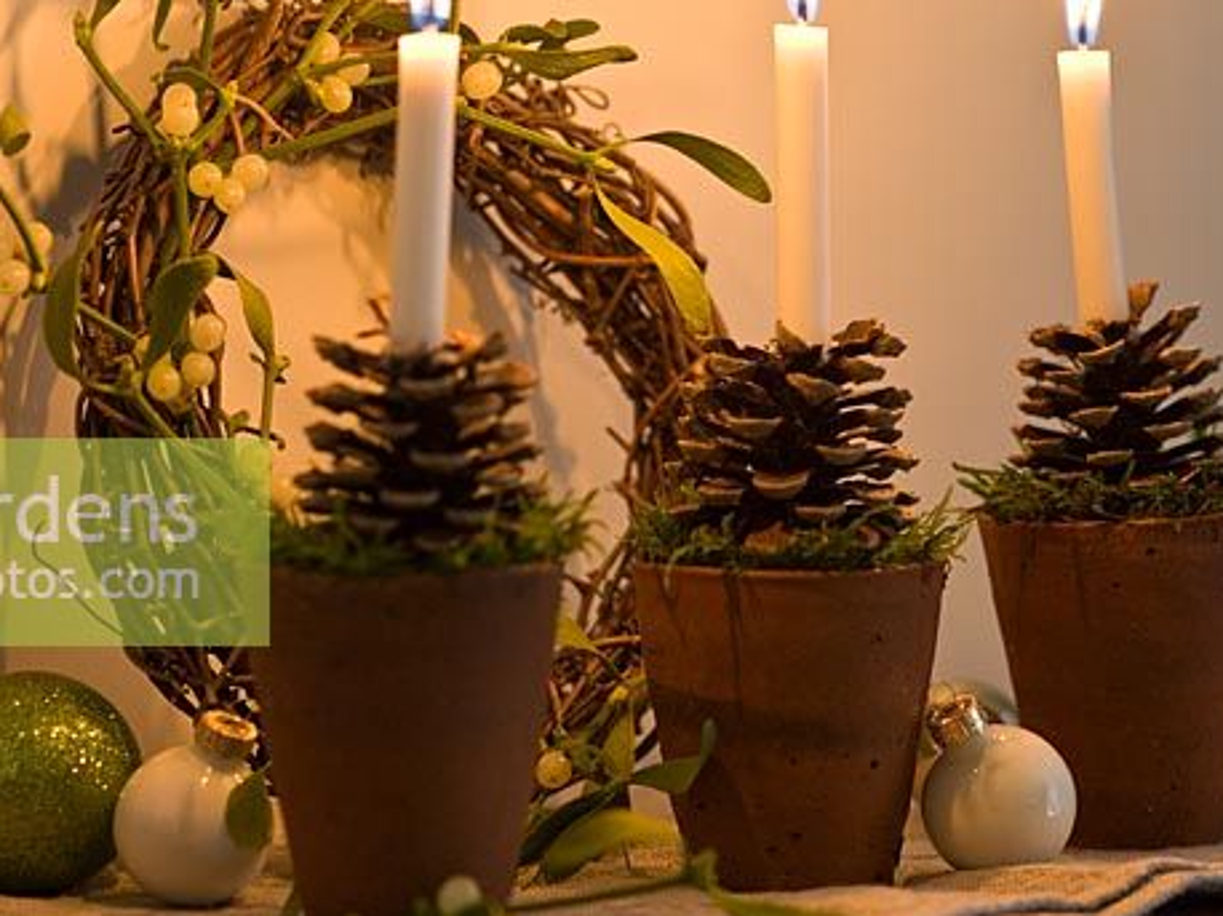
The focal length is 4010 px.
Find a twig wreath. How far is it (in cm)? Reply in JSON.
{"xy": [340, 113], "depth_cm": 115.9}
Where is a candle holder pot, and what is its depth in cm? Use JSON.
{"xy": [1136, 567], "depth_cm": 110.1}
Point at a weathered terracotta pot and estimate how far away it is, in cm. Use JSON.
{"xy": [404, 727], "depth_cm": 95.3}
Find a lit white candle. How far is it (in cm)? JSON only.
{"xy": [425, 121], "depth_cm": 97.1}
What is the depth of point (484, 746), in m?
0.96
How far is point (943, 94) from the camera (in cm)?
138.6
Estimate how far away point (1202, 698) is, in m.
1.11
